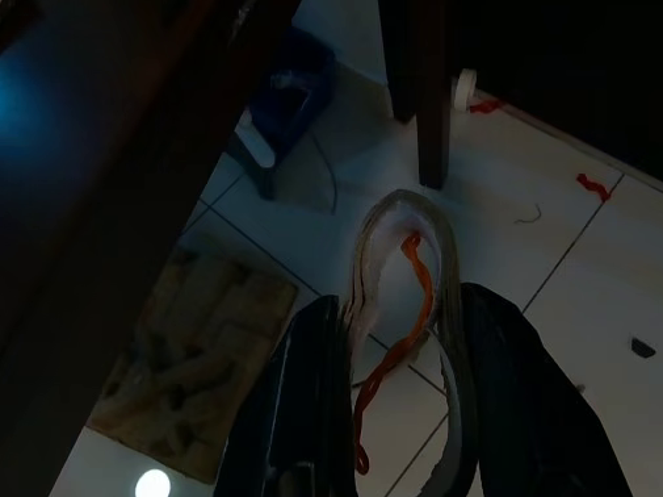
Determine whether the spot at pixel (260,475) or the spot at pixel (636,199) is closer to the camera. the spot at pixel (260,475)
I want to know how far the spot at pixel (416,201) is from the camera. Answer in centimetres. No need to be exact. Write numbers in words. eleven centimetres
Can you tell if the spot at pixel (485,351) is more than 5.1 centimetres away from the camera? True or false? true
